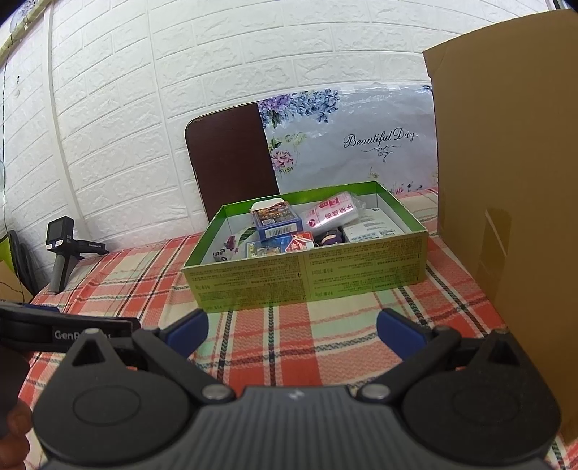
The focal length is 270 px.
Operator: Tell me the distance between the camera and the tall brown cardboard box @ (506, 203).
Robot: Roughly 191 mm
Operator: Depth ordering question: the point at (260, 84) in front of the point at (391, 179) relative to the camera? Return a boolean.
Robot: True
Operator: I'm wondering how far the point at (421, 305) is from the tall brown cardboard box @ (506, 203).
Robot: Roughly 142 mm
Operator: Give me the range from the camera to the point at (269, 65).
Robot: Roughly 472 mm
Operator: Which is farther away in this picture, the point at (203, 279) or the point at (361, 381)?
Robot: The point at (203, 279)
Operator: Guess how far the point at (421, 305) is from the lens.
Robot: Roughly 266 mm
Operator: distance from camera to the point at (486, 169)?
Robot: Roughly 214 mm
Operator: What's the distance between the point at (269, 65) and the point at (203, 279)?
Robot: Roughly 464 mm
